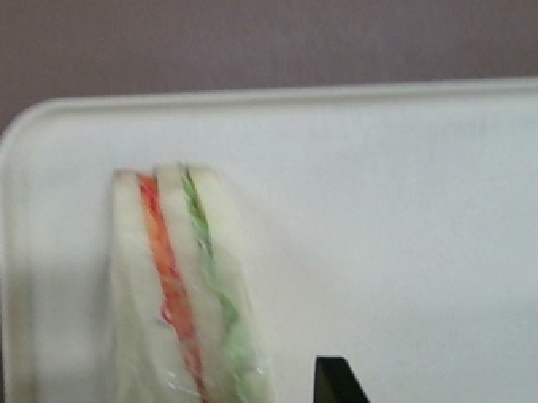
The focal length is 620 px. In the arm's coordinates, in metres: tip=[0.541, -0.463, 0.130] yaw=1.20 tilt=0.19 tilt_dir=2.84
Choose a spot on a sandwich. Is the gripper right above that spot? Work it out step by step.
Sandwich: at (188, 335)
Spot straight below the gripper: (158, 291)
Gap right in the picture ≈ 0.013 m
Gap up in the picture ≈ -0.017 m
Picture right, in the arm's axes = (cos(yaw), sin(yaw)) = (cos(1.20), sin(1.20)) = (0.362, 0.932)
Picture up, in the arm's axes = (-sin(yaw), cos(yaw)) = (-0.932, 0.362)
Move = gap right × picture right + gap up × picture up = 0.013 × (0.362, 0.932) + (-0.017) × (-0.932, 0.362) = (0.021, 0.006) m
New position = tip + move = (0.541, -0.463) + (0.021, 0.006) = (0.562, -0.457) m
Distance to move = √(0.021² + 0.006²) = 0.022 m
Lined up (within 0.02 m)? 0.022 ≥ 0.02, so no
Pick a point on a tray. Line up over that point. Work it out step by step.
Tray: at (465, 257)
Spot straight below the gripper: (158, 291)
Gap right in the picture ≈ 0.143 m
Gap up in the picture ≈ 0.013 m
Picture right, in the arm's axes = (cos(yaw), sin(yaw)) = (cos(1.20), sin(1.20)) = (0.362, 0.932)
Picture up, in the arm's axes = (-sin(yaw), cos(yaw)) = (-0.932, 0.362)
Move = gap right × picture right + gap up × picture up = 0.143 × (0.362, 0.932) + 0.013 × (-0.932, 0.362) = (0.040, 0.138) m
New position = tip + move = (0.541, -0.463) + (0.040, 0.138) = (0.581, -0.325) m
Distance to move = √(0.040² + 0.138²) = 0.144 m
Lined up before the move (within 0.02 m)? 0.144 ≥ 0.02, so no
